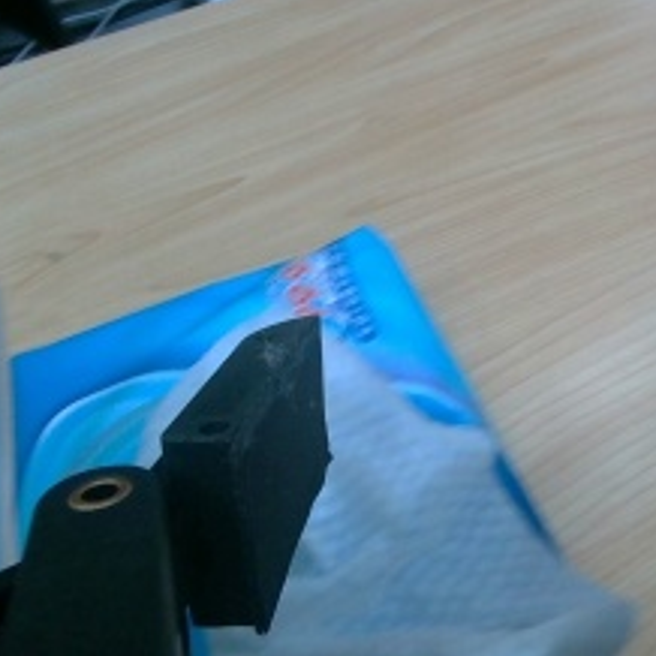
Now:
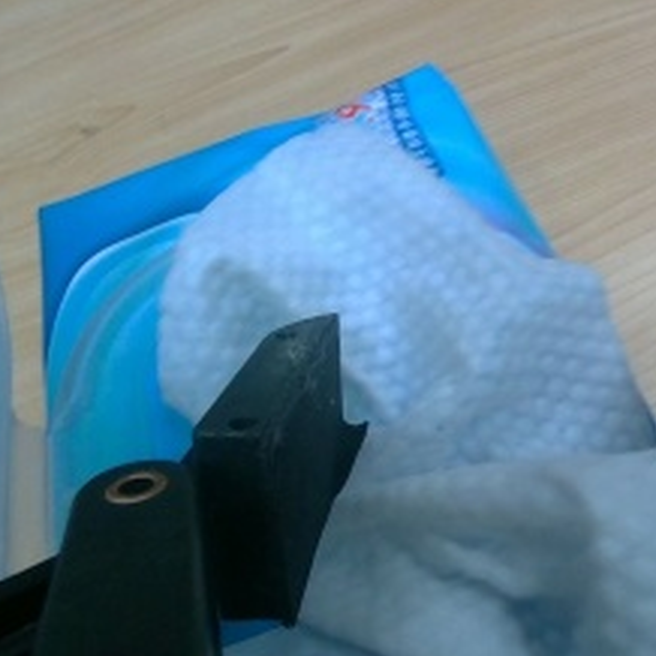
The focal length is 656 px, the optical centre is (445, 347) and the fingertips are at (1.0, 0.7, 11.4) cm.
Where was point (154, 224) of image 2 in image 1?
[123, 378]
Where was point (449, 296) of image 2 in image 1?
[377, 464]
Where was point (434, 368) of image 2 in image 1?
[367, 526]
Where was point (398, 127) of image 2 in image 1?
[338, 286]
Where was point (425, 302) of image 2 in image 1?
[356, 470]
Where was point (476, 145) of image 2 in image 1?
[407, 301]
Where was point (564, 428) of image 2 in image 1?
[475, 564]
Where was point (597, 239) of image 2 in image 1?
[521, 363]
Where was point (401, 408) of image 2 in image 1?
[338, 560]
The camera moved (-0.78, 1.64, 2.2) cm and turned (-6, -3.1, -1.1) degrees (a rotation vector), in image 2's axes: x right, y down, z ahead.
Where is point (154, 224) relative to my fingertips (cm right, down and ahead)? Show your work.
Same point in image 1: (123, 378)
Lens distortion: small
Corrected for the turn = (123, 378) rotated by (6, 3.1, 1.1) degrees = (166, 304)
Shift in y = 304 − 224 = 80 px
Pixels from centre = 304 − 347 = -43 px
Depth = (focal length × move down − pixels from centre × move ahead) ÷ shift = (656 × 1.64 − (-43) × 2.2) ÷ 80 = (1075.84 − (-94.6)) ÷ 80 = 1170.44 ÷ 80 = 14.6 cm
Right of the camera = (x − centre x) × depth ÷ focal length = (154 − 445) × 14.6 ÷ 656 = -6.5 cm
Down from the camera = (y − centre y) × depth ÷ focal length = (224 − 347) × 14.6 ÷ 656 = -2.7 cm
Offset = (right, down, depth) − fingertips = (-6.5, -2.7, 14.6) − (1.0, 0.7, 11.4) = (-7.5, -3.4, 3.2) cm
Would closing now pinch that exact spot? no
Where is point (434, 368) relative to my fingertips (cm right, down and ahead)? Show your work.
Same point in image 1: (367, 526)
Lens distortion: small
Corrected for the turn = (367, 526) rotated by (6, 3.1, 1.1) degrees = (401, 452)
Shift in y = 452 − 368 = 84 px
Pixels from centre = 452 − 347 = 105 px
Depth = (focal length × move down − pixels from centre × move ahead) ÷ shift = (656 × 1.64 − 105 × 2.2) ÷ 84 = (1075.84 − 231) ÷ 84 = 844.84 ÷ 84 = 10.1 cm
Right of the camera = (x − centre x) × depth ÷ focal length = (434 − 445) × 10.1 ÷ 656 = -0.2 cm
Down from the camera = (y − centre y) × depth ÷ focal length = (368 − 347) × 10.1 ÷ 656 = 0.3 cm
Offset = (right, down, depth) − fingertips = (-0.2, 0.3, 10.1) − (1.0, 0.7, 11.4) = (-1.2, -0.4, -1.3) cm
Would closing now pinch that exact spot? yes
